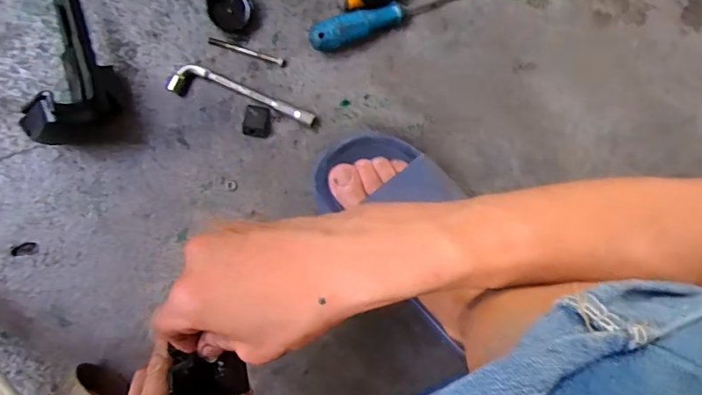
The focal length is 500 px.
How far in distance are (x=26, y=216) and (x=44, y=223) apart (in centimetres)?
1.6

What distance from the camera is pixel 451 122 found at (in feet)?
1.767

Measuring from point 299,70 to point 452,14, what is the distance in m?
0.167

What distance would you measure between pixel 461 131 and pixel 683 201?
31.0 centimetres

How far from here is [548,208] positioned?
25.0cm

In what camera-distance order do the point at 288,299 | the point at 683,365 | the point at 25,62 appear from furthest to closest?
the point at 25,62
the point at 288,299
the point at 683,365

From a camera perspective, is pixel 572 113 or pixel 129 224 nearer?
pixel 129 224

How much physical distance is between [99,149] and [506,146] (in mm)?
415

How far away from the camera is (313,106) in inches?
20.03

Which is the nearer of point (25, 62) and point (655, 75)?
point (25, 62)

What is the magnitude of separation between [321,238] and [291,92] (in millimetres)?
290

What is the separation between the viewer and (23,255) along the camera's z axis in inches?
18.07

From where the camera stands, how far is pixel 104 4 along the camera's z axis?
0.472 meters

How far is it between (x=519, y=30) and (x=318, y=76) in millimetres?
213

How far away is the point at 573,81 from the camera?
1.801 feet

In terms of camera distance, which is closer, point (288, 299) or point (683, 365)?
point (683, 365)

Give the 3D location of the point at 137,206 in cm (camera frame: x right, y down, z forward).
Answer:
(-21.2, 0.9, 47.8)

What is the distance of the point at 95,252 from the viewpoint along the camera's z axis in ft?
1.561

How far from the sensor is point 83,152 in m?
0.465

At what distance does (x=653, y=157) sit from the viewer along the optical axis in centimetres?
57.1

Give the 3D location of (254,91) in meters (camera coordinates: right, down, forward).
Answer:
(-0.098, -0.105, 0.498)

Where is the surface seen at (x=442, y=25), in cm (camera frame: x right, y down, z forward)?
(9.2, -17.4, 52.9)

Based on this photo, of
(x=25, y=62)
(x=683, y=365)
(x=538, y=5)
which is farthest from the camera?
(x=538, y=5)
